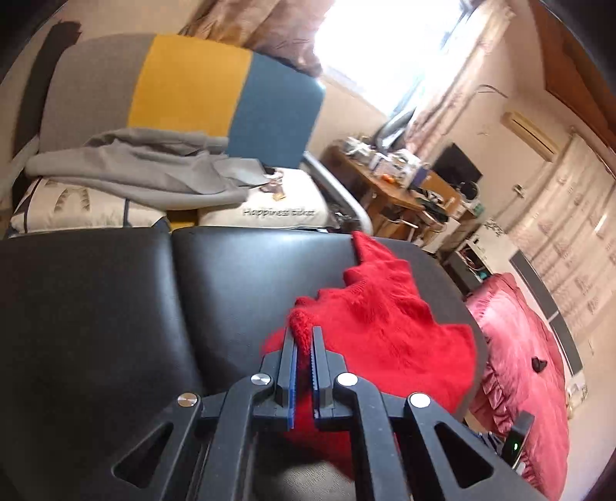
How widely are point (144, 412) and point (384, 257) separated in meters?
0.588

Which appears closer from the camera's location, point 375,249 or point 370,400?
point 370,400

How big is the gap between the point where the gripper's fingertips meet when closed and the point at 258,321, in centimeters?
21.3

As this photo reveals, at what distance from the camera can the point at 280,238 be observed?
19.21 inches

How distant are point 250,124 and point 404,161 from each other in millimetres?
1088

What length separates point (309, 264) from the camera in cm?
47.3

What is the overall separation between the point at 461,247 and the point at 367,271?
2.683 m

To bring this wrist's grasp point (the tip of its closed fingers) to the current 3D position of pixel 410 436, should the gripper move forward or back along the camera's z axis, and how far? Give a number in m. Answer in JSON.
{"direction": "back", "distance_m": 0.076}

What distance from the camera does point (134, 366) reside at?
0.662 feet

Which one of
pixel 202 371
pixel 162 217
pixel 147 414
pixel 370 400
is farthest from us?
pixel 162 217

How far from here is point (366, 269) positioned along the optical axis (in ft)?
1.627

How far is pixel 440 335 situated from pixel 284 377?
47.6cm

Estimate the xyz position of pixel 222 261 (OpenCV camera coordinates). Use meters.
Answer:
(-0.132, -0.012, 0.374)

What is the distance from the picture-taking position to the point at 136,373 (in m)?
0.199

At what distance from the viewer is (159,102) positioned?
20.49 inches

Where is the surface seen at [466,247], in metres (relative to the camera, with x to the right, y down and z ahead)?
(2.011, -0.262, 2.397)

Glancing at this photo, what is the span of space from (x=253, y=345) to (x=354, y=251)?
0.381 m

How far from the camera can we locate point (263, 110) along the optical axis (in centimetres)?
75.0

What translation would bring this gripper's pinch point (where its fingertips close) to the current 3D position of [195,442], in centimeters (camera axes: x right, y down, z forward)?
(-3.3, 1.9, -7.8)

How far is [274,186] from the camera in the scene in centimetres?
77.9

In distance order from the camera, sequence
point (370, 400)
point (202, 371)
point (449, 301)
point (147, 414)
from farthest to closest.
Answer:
point (449, 301)
point (202, 371)
point (147, 414)
point (370, 400)

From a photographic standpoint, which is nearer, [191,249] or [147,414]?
[147,414]

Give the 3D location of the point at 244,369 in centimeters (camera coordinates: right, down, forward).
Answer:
(-7.3, 12.4, 27.0)

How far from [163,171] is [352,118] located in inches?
47.27

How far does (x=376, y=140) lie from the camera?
140.4 centimetres

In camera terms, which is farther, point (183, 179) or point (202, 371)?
point (183, 179)

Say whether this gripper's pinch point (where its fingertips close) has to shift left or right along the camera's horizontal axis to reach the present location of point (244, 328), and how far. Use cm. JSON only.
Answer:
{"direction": "left", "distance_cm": 8.0}
